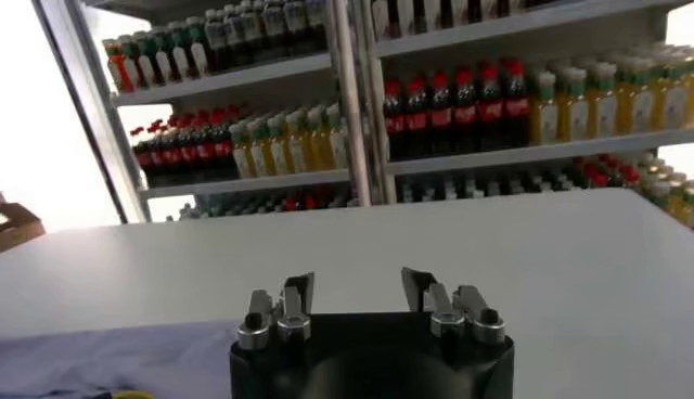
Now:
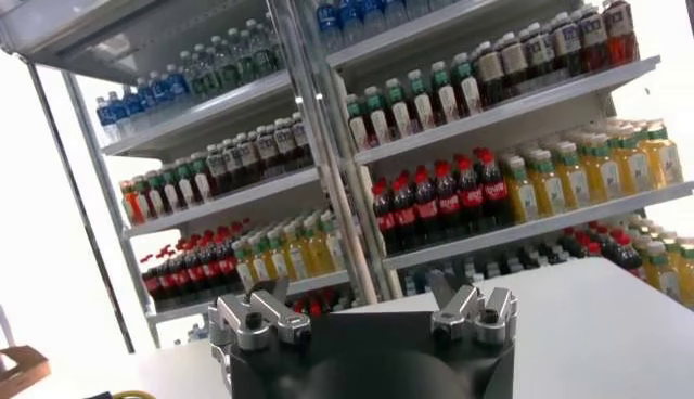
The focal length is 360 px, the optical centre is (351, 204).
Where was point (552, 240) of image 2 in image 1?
[558, 167]
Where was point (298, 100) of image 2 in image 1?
out of view
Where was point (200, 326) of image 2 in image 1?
[191, 206]
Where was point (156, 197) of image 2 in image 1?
[147, 65]
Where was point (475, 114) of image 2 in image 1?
[515, 15]
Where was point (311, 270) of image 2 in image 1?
[310, 165]
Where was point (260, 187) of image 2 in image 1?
[264, 67]
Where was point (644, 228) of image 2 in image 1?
[653, 167]
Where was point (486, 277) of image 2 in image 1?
[486, 194]
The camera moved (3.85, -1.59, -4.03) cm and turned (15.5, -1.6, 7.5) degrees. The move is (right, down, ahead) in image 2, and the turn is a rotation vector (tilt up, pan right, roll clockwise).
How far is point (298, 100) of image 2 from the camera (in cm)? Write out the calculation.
In image 1: out of view, so can't triangulate
Depth ≈ 108.0 cm
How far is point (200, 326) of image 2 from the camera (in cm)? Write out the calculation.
In image 1: (191, 206)
Lens distortion: small
With the camera's turn undone = (191, 206) rotated by (-15.5, 1.6, -7.5) degrees = (204, 327)
Parallax in x = 204 − 200 = 4 px, too small to triangulate
Depth ≈ 161.5 cm
